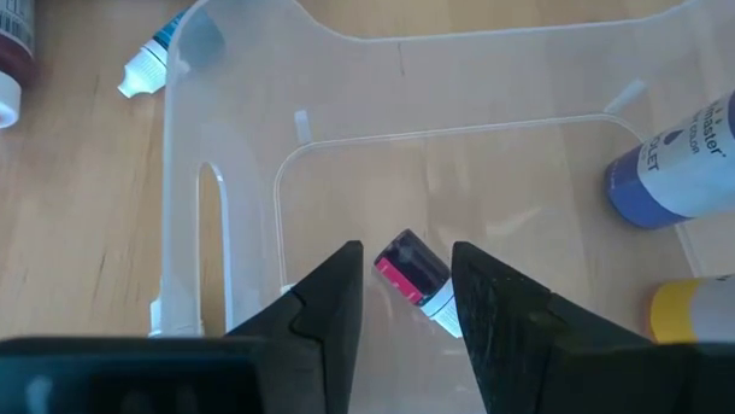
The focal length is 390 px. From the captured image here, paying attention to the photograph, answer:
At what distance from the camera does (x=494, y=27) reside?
0.199 meters

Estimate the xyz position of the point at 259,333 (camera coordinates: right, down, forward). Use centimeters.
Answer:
(-1.7, 2.0, 6.1)

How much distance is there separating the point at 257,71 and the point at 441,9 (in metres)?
0.099

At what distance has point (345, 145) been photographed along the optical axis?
0.175 m

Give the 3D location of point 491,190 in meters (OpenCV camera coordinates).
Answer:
(0.055, -0.007, 0.172)

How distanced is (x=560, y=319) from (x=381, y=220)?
104 mm

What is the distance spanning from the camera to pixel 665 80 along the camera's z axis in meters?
0.194

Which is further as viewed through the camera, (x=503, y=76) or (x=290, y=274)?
(x=503, y=76)

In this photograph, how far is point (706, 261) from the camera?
0.549ft

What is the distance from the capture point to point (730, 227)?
173 millimetres

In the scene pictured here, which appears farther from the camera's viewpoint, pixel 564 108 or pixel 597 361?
pixel 564 108

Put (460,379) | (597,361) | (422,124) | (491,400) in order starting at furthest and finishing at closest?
(422,124) → (460,379) → (491,400) → (597,361)

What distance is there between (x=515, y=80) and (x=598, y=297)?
106 mm

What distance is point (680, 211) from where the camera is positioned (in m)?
0.143

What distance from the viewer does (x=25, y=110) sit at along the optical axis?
0.566 ft

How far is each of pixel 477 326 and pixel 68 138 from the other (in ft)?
0.604

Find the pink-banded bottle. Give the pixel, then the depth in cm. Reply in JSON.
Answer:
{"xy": [401, 256], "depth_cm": 14.2}

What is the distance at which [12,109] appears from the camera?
156 mm
